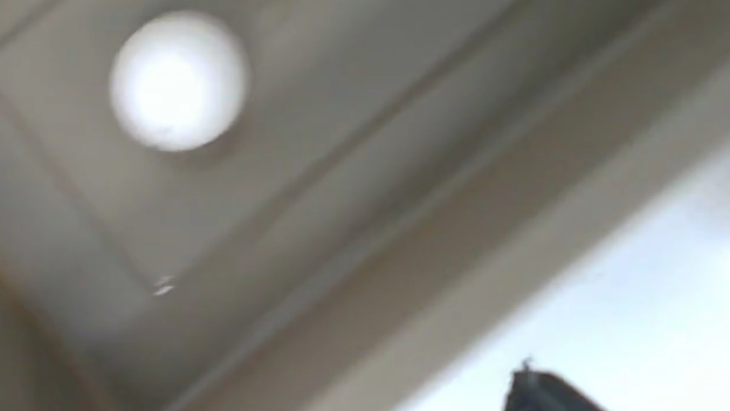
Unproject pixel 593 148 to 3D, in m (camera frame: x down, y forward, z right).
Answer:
(-0.014, 0.265, 0.055)

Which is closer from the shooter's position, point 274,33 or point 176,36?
point 176,36

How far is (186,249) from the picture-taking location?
33.3 cm

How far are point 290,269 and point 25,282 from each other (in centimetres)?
8.5

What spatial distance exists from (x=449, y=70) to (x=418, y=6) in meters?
0.024

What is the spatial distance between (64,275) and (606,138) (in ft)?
0.560

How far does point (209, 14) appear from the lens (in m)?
0.342

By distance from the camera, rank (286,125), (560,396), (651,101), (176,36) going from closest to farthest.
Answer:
(560,396)
(651,101)
(176,36)
(286,125)

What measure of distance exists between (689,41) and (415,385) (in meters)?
0.127

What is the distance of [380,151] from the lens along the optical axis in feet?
1.120

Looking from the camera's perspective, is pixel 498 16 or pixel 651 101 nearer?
pixel 651 101

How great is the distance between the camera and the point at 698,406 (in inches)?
13.62

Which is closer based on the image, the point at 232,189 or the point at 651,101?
the point at 651,101

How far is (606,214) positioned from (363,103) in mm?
114

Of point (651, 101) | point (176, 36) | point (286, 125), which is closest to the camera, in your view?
point (651, 101)

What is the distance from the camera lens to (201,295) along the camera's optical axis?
0.332 metres

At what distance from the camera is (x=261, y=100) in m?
0.340

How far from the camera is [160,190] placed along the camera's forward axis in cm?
33.5

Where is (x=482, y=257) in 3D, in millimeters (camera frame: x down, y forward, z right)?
(12, 249, 27)

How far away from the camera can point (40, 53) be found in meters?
0.336

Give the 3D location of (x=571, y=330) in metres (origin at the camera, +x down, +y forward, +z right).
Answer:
(0.039, 0.345, 0.064)

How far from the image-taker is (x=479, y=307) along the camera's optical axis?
246mm

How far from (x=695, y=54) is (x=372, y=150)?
0.336ft
